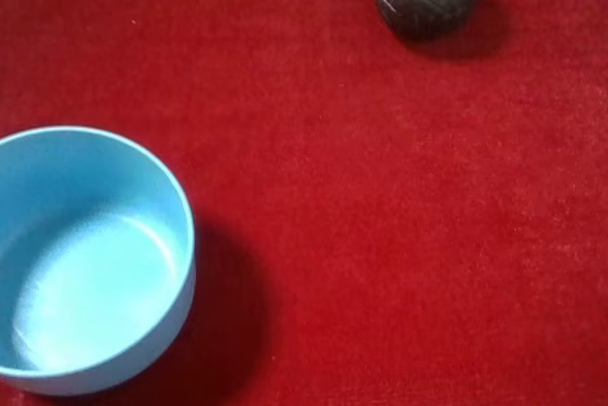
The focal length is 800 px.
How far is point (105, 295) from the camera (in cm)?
38.1
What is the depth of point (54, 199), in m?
0.389
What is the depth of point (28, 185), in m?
0.375
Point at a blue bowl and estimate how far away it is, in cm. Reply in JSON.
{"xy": [51, 251], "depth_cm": 38.9}
